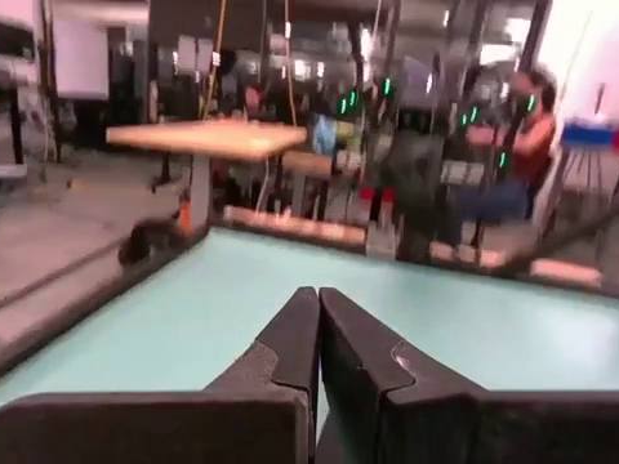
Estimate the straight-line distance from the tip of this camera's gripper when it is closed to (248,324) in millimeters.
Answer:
395

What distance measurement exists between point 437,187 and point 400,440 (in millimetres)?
464

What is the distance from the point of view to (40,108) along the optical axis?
133.06 inches

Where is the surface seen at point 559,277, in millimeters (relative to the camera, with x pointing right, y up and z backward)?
(424, -78, -741)

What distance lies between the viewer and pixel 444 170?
0.484m

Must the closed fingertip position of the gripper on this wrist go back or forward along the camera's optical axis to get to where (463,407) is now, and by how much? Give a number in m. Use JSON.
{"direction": "back", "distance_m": 0.070}

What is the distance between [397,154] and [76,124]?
3.919m

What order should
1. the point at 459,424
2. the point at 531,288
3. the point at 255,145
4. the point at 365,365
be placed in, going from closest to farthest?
the point at 459,424 < the point at 365,365 < the point at 531,288 < the point at 255,145

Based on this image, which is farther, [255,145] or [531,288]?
[255,145]

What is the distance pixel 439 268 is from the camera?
761 mm

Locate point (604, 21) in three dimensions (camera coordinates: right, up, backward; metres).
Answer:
(2.201, 1.581, -3.293)

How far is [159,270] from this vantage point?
0.580 m

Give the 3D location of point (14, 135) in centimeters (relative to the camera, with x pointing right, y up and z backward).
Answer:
(-241.4, 78.9, -322.6)

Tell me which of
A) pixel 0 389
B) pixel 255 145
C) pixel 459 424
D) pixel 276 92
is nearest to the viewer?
pixel 459 424

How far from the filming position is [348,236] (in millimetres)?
782

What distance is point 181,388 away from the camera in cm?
36.1

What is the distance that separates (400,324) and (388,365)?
20.07 inches

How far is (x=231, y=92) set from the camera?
3.028 meters

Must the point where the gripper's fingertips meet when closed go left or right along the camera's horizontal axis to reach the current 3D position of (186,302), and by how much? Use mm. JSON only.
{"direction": "left", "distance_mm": 156}

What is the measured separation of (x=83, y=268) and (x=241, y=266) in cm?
192.8

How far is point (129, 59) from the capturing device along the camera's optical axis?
3582mm

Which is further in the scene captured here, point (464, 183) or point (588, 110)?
point (588, 110)

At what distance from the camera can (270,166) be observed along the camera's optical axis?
7.494 ft

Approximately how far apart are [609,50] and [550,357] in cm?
375.5

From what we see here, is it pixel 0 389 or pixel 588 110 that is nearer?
pixel 0 389

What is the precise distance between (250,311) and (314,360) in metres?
0.459

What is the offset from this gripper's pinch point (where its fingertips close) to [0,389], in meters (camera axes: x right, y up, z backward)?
(-0.252, -0.108, -0.206)
